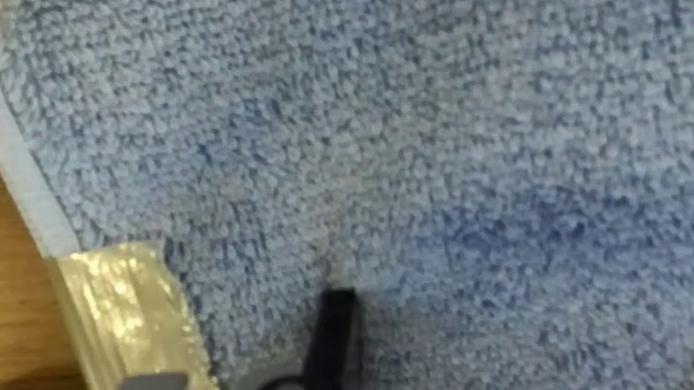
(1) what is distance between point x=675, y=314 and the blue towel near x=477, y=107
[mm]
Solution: Approx. 63 mm
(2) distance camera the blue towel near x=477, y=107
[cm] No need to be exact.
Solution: Approx. 15 cm
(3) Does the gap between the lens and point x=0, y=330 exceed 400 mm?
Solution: No
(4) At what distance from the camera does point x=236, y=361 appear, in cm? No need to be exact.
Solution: Approx. 17 cm
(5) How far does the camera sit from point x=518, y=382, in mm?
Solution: Approx. 164 mm
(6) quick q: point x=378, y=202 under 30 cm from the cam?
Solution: Yes
